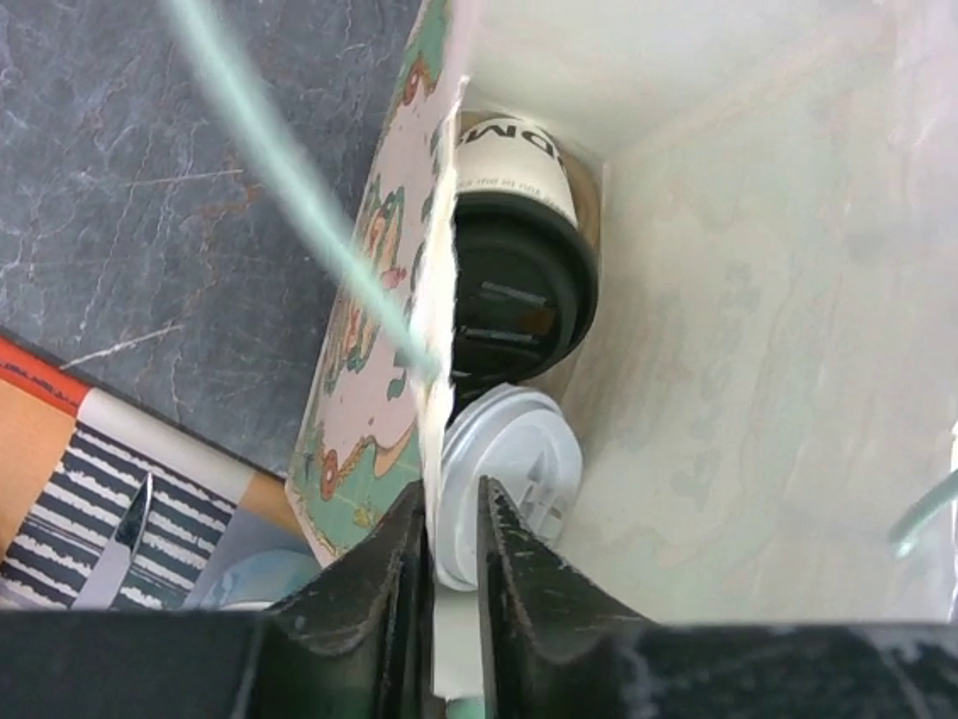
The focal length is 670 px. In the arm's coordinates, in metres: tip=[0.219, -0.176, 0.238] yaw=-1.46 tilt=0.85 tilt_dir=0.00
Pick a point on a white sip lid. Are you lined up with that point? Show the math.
White sip lid: at (512, 436)
Going straight down, the gripper lands at: (408, 429)
Offset right in the image ≈ 0.036 m
Offset up in the image ≈ 0.005 m
Image right, in the arm's axes = (cos(yaw), sin(yaw)) = (cos(-1.46), sin(-1.46)) = (0.111, -0.994)
Image up, in the arm's axes = (-sin(yaw), cos(yaw)) = (0.994, 0.111)
Move = offset right · image right + offset up · image up = 0.036 · (0.111, -0.994) + 0.005 · (0.994, 0.111) = (0.009, -0.035) m
New position = tip + move = (0.219, -0.176) + (0.009, -0.035) = (0.228, -0.211) m
Length of the move = √(0.009² + (-0.035)²) = 0.036 m
Lined up (within 0.02 m)? 0.036 ≥ 0.02, so no
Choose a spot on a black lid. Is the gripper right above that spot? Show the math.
Black lid: at (528, 272)
Going straight down, the gripper lands at: (408, 429)
Offset right in the image ≈ 0.041 m
Offset up in the image ≈ 0.068 m
Image right, in the arm's axes = (cos(yaw), sin(yaw)) = (cos(-1.46), sin(-1.46)) = (0.111, -0.994)
Image up, in the arm's axes = (-sin(yaw), cos(yaw)) = (0.994, 0.111)
Move = offset right · image right + offset up · image up = 0.041 · (0.111, -0.994) + 0.068 · (0.994, 0.111) = (0.072, -0.033) m
New position = tip + move = (0.219, -0.176) + (0.072, -0.033) = (0.291, -0.209) m
Length of the move = √(0.072² + (-0.033)²) = 0.079 m
Lined up (within 0.02 m)? 0.079 ≥ 0.02, so no
